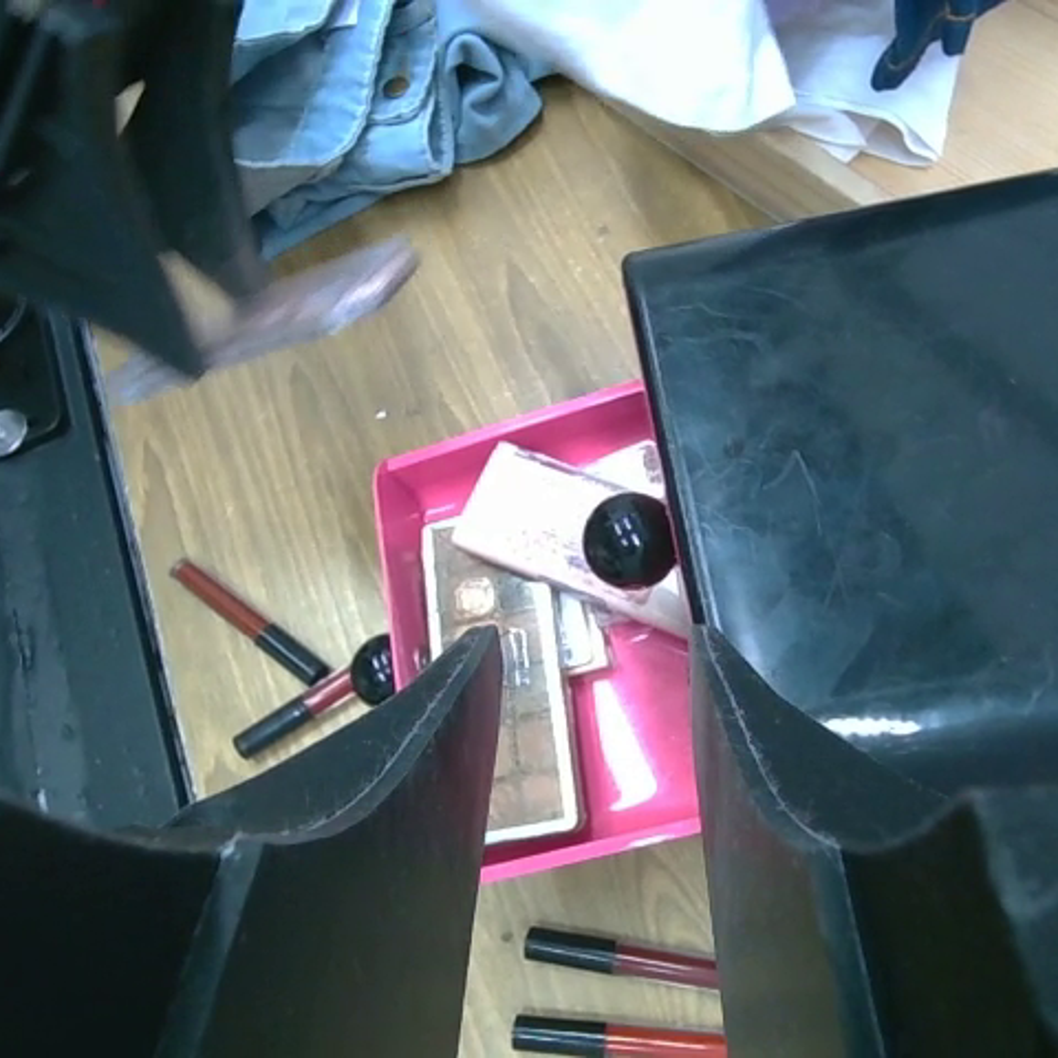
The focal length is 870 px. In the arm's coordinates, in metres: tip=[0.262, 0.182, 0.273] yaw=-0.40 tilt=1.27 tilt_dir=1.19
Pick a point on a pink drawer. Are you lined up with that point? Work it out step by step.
Pink drawer: at (629, 706)
Spot straight below the gripper: (654, 778)
Error right in the image ≈ -0.009 m
Error up in the image ≈ 0.027 m
Image right, in the arm's axes = (cos(yaw), sin(yaw)) = (cos(-0.40), sin(-0.40)) = (0.921, -0.389)
Image up, in the arm's axes = (-sin(yaw), cos(yaw)) = (0.389, 0.921)
Move = error right × image right + error up × image up = -0.009 × (0.921, -0.389) + 0.027 × (0.389, 0.921) = (0.002, 0.028) m
New position = tip + move = (0.262, 0.182) + (0.002, 0.028) = (0.264, 0.210) m
Length of the move = √(0.002² + 0.028²) = 0.028 m
Lined up (within 0.02 m)? 0.028 ≥ 0.02, so no
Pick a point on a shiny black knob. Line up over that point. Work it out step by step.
Shiny black knob: at (629, 545)
Spot straight below the gripper: (654, 778)
Error right in the image ≈ -0.002 m
Error up in the image ≈ 0.058 m
Image right, in the arm's axes = (cos(yaw), sin(yaw)) = (cos(-0.40), sin(-0.40)) = (0.921, -0.389)
Image up, in the arm's axes = (-sin(yaw), cos(yaw)) = (0.389, 0.921)
Move = error right × image right + error up × image up = -0.002 × (0.921, -0.389) + 0.058 × (0.389, 0.921) = (0.021, 0.054) m
New position = tip + move = (0.262, 0.182) + (0.021, 0.054) = (0.283, 0.236) m
Length of the move = √(0.021² + 0.054²) = 0.058 m
Lined up before the move (within 0.02 m)? 0.058 ≥ 0.02, so no
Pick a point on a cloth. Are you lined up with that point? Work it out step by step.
Cloth: at (364, 98)
Spot straight below the gripper: (654, 778)
Error right in the image ≈ -0.155 m
Error up in the image ≈ 0.375 m
Image right, in the arm's axes = (cos(yaw), sin(yaw)) = (cos(-0.40), sin(-0.40)) = (0.921, -0.389)
Image up, in the arm's axes = (-sin(yaw), cos(yaw)) = (0.389, 0.921)
Move = error right × image right + error up × image up = -0.155 × (0.921, -0.389) + 0.375 × (0.389, 0.921) = (0.003, 0.406) m
New position = tip + move = (0.262, 0.182) + (0.003, 0.406) = (0.265, 0.588) m
Length of the move = √(0.003² + 0.406²) = 0.406 m
Lined up (within 0.02 m)? 0.406 ≥ 0.02, so no
